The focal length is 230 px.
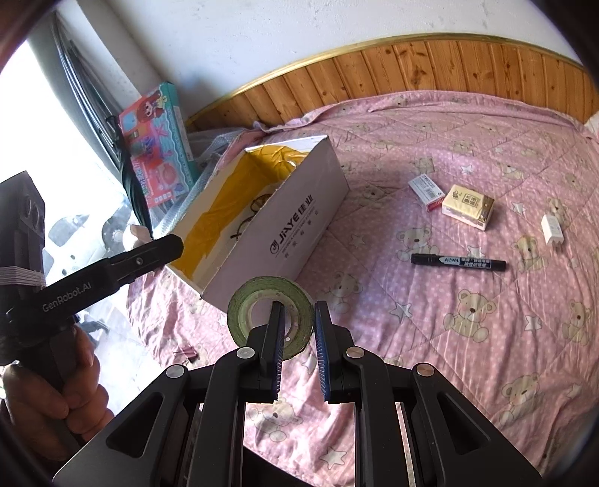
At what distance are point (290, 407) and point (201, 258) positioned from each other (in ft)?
1.100

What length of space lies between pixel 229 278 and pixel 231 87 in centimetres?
82.2

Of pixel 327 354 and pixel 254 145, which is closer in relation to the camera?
pixel 327 354

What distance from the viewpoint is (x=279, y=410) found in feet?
0.765

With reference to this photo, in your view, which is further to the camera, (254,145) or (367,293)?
(254,145)

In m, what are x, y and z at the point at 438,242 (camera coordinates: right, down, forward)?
(0.201, -0.009, 0.285)

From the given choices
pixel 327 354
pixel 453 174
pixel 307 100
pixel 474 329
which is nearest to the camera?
pixel 327 354

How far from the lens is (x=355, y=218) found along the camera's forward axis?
0.381m

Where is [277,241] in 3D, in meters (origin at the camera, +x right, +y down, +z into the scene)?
(-0.026, -0.010, 0.312)

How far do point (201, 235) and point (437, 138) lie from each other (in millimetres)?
573

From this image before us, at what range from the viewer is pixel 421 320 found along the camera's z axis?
237mm

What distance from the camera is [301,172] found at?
0.321 meters

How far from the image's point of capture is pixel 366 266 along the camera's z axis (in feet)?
1.044

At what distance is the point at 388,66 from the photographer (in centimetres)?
46.5

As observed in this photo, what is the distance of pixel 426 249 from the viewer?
28.7cm

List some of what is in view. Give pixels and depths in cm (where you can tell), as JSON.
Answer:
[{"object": "black marker", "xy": [459, 260], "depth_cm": 24.1}, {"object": "yellow note pack", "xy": [468, 206], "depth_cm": 26.2}, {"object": "white charger", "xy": [552, 229]}, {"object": "green tape roll", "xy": [243, 303], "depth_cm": 12.1}, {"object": "small pink-white box", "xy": [427, 193], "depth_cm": 32.4}]

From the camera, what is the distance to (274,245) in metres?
0.309

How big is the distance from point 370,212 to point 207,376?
36.4cm
